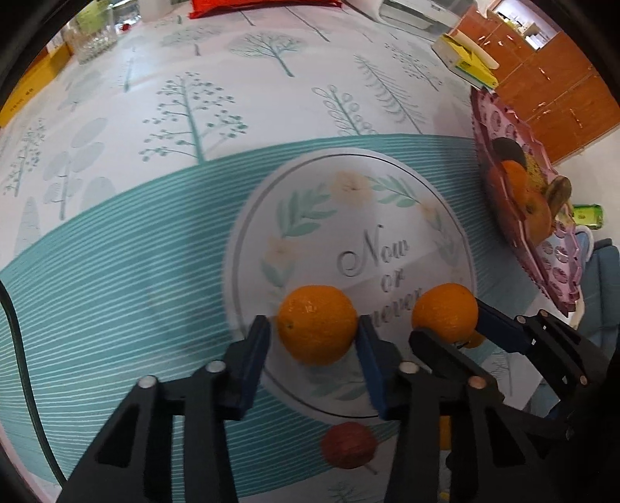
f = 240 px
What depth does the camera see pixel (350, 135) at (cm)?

17.5 cm

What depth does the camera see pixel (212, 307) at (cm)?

12.6 cm

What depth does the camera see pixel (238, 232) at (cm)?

13.8 cm

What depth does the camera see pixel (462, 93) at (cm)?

26.8 cm

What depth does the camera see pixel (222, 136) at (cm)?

14.9 cm

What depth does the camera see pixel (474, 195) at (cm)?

20.1 cm

